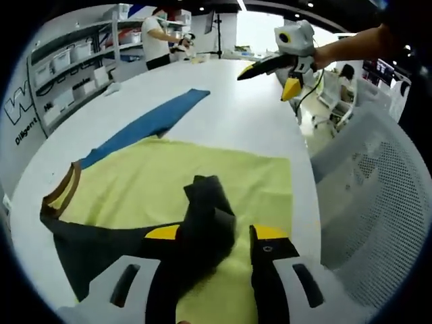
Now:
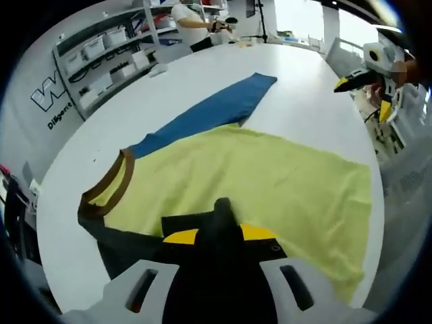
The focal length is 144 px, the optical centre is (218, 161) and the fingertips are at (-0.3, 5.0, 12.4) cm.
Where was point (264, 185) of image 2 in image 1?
[167, 184]
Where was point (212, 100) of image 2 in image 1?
[146, 117]
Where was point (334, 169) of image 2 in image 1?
[242, 165]
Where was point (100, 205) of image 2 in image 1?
[56, 208]
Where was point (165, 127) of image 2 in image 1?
[105, 142]
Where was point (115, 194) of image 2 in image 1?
[66, 198]
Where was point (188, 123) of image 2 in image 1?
[122, 138]
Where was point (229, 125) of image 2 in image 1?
[150, 137]
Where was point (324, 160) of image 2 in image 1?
[232, 159]
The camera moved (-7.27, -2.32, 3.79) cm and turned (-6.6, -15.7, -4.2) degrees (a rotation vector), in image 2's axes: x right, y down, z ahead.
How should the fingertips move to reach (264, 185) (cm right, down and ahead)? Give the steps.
Match in image 1: (167, 184)
Lens distortion: too large to triangulate
Depth ≈ 16.2 cm
Right of the camera ≈ 5.4 cm
Down from the camera ≈ 2.9 cm
From the fingertips = (right, down, depth) − fingertips = (5.4, 2.9, 16.2) − (-0.3, 5.0, 12.4) = (5.7, -2.1, 3.8) cm
Between the fingers? no
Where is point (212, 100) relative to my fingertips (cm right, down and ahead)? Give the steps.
Match in image 1: (146, 117)
Lens distortion: too large to triangulate
Depth ≈ 31.0 cm
Right of the camera ≈ -1.4 cm
Down from the camera ≈ -13.9 cm
From the fingertips = (right, down, depth) − fingertips = (-1.4, -13.9, 31.0) − (-0.3, 5.0, 12.4) = (-1.1, -18.9, 18.6) cm
Between the fingers? no
